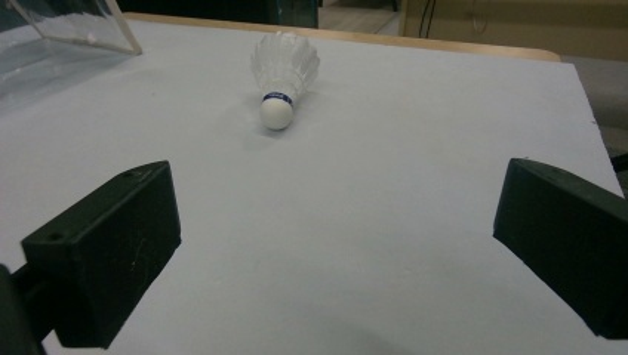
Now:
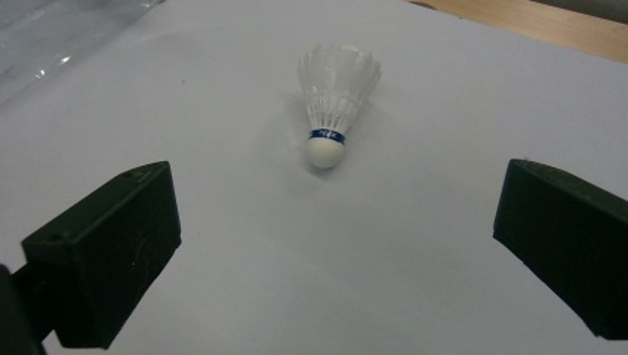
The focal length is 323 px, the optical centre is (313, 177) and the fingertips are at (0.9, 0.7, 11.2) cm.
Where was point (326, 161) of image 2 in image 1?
[278, 120]
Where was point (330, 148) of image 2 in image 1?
[280, 107]
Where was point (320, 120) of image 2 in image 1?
[270, 88]
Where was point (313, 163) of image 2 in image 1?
[266, 125]
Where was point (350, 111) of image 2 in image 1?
[295, 82]
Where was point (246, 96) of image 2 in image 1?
[208, 97]
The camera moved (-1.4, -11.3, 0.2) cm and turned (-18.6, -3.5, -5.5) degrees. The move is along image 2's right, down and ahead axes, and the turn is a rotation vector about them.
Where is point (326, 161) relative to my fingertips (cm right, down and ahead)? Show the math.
In image 1: (278, 120)
Lens distortion: small
Without the rotation = (278, 120) rotated by (18.6, 3.5, 5.5) degrees = (307, -1)
Parallax in y = -1 - 161 = -162 px
Pixels from centre = -1 - 177 = -178 px
Depth = (focal length * move down - pixels from centre * move ahead) / parallax = (323 * (-11.3) - (-178) * 0.2) / (-162) = (-3649.9 - (-35.6)) / (-162) = -3614.3 / (-162) = 22.3 cm
Right of the camera = (x - centre x) * depth / focal length = (326 - 313) * 22.3 / 323 = 0.9 cm
Down from the camera = (y - centre y) * depth / focal length = (161 - 177) * 22.3 / 323 = -1.1 cm
From the fingertips = (right, down, depth) - fingertips = (0.9, -1.1, 22.3) - (0.9, 0.7, 11.2) = (0.0, -1.8, 11.1) cm
Is that point where the fingertips would close? no
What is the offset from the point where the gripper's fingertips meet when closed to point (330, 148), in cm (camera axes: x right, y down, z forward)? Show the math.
In image 1: (280, 107)
Lens distortion: small
Without the rotation = (280, 107) rotated by (18.6, 3.5, 5.5) degrees = (310, -17)
Parallax in y = -17 - 148 = -165 px
Pixels from centre = -17 - 177 = -194 px
Depth = (focal length * move down - pixels from centre * move ahead) / parallax = (323 * (-11.3) - (-194) * 0.2) / (-165) = (-3649.9 - (-38.8)) / (-165) = -3611.1 / (-165) = 21.9 cm
Right of the camera = (x - centre x) * depth / focal length = (330 - 313) * 21.9 / 323 = 1.2 cm
Down from the camera = (y - centre y) * depth / focal length = (148 - 177) * 21.9 / 323 = -2.0 cm
From the fingertips = (right, down, depth) - fingertips = (1.2, -2.0, 21.9) - (0.9, 0.7, 11.2) = (0.3, -2.7, 10.7) cm
Is that point where the fingertips would close? no
